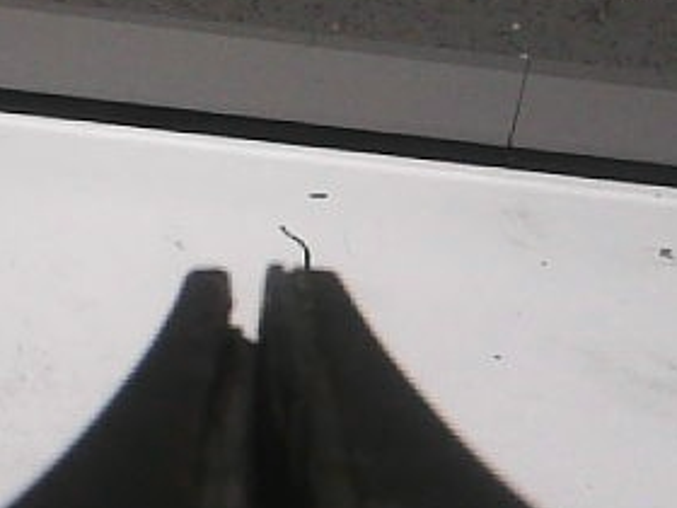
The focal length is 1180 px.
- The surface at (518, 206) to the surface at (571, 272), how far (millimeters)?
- 50 mm
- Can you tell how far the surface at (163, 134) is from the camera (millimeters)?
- 535 mm
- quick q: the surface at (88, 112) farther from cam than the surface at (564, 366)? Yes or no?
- Yes
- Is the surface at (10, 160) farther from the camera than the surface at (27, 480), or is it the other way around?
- The surface at (10, 160)
